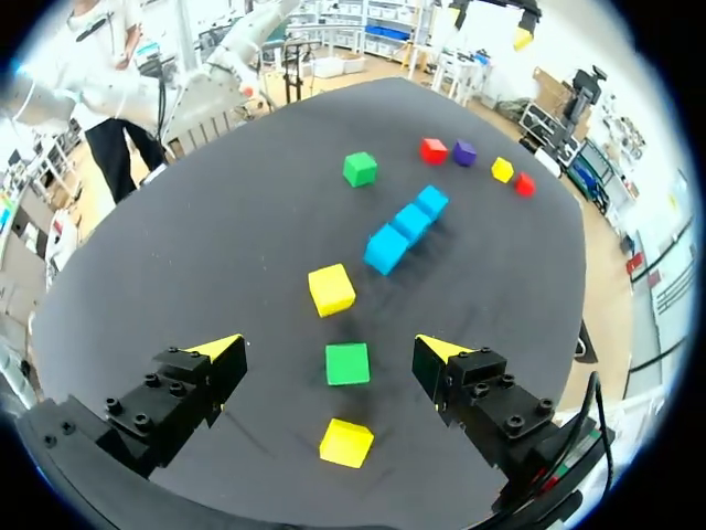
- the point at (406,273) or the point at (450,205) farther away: the point at (450,205)
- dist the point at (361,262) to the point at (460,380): 17.7 cm
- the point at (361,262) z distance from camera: 23.3 cm
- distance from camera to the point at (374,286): 22.2 cm
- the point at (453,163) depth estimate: 33.4 cm
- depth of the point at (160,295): 19.5 cm
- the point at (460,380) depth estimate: 6.1 cm
